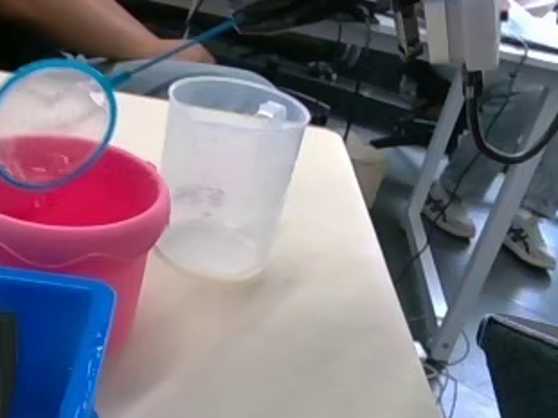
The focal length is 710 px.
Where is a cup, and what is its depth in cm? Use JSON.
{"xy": [234, 139], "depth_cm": 39.2}
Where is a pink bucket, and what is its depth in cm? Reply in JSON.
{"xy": [85, 231], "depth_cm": 30.8}
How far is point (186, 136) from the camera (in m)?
0.401
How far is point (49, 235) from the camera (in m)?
0.304
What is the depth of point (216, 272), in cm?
45.0
